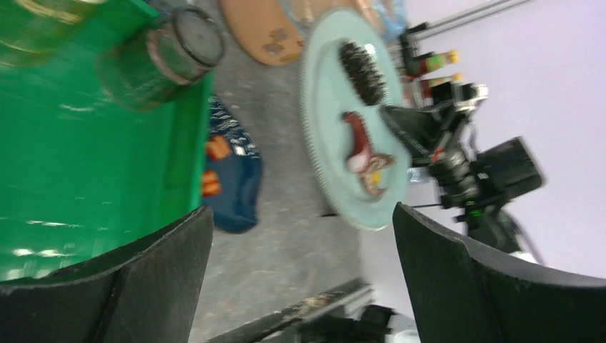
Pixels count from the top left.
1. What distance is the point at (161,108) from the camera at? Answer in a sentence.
The depth at the point at (161,108) is 39.6 centimeters.
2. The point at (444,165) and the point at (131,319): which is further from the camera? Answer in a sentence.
Of the point at (444,165) and the point at (131,319), the one farther from the camera is the point at (444,165).
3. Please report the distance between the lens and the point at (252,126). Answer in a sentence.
The camera sees the point at (252,126) at a depth of 55.9 centimeters.
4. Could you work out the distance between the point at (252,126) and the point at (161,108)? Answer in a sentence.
Between the point at (252,126) and the point at (161,108), the distance is 18.6 centimeters.
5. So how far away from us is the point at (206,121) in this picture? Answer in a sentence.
From the lens, the point at (206,121) is about 38.2 centimeters away.
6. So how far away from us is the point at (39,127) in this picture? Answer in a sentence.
In this image, the depth of the point at (39,127) is roughly 28.4 centimeters.
